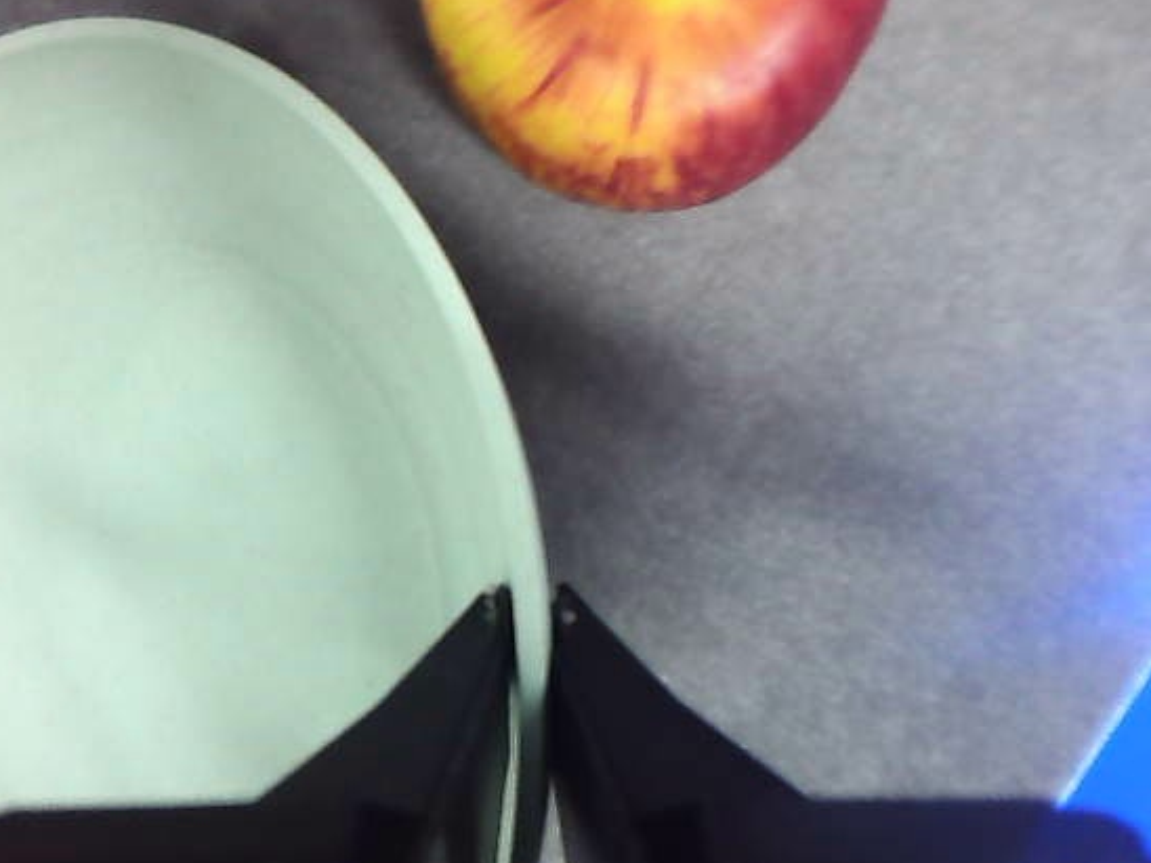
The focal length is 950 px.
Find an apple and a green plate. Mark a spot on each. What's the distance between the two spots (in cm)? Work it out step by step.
Apple: pixel (662, 49), depth: about 13.8 cm
Green plate: pixel (158, 488), depth: about 19.2 cm
Gap in the image plane: about 11.5 cm
Depth gap = 19.2 - 13.8 = 5.4 cm
Total distance = sqrt(gap in the image plane^2 + depth gap^2) = sqrt(11.5^2 + 5.4^2) = 12.7 cm
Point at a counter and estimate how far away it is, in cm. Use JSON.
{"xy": [893, 448], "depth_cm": 18.3}
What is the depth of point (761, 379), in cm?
18.5
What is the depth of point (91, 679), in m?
0.201
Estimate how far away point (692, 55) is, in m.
0.138
